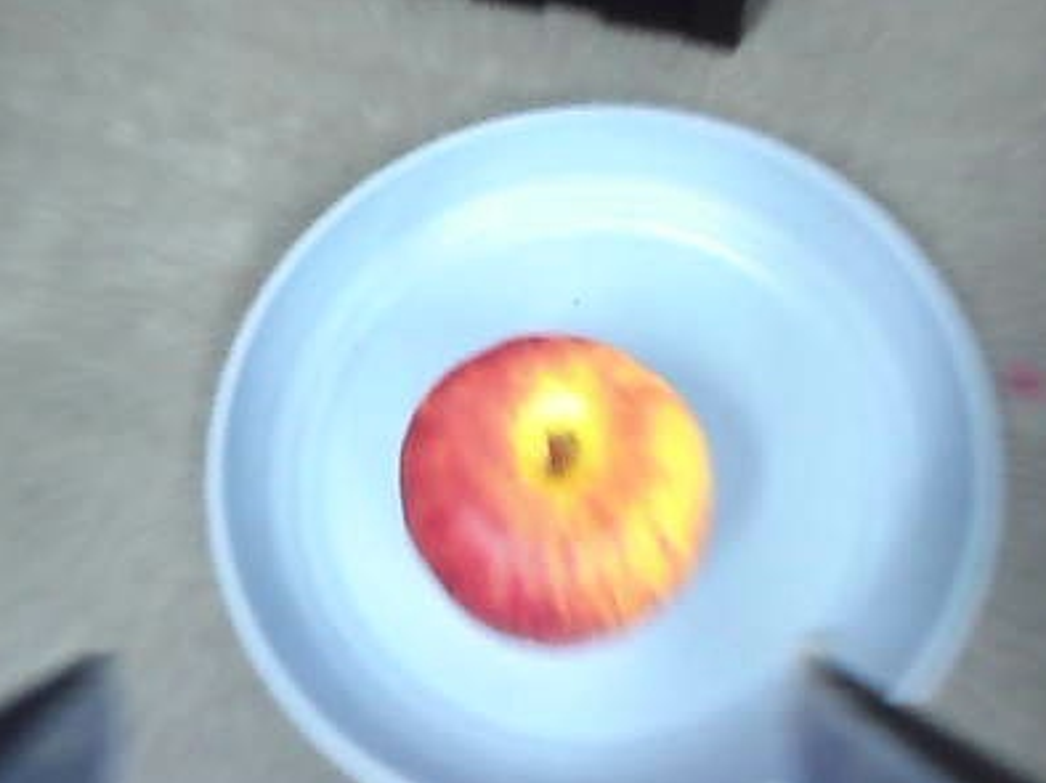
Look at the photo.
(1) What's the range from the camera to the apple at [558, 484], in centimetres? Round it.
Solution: 26cm
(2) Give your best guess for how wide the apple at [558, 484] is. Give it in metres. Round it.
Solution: 0.07m
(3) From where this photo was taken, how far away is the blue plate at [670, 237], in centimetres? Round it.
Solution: 34cm
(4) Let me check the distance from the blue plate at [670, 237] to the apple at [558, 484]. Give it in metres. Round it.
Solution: 0.12m
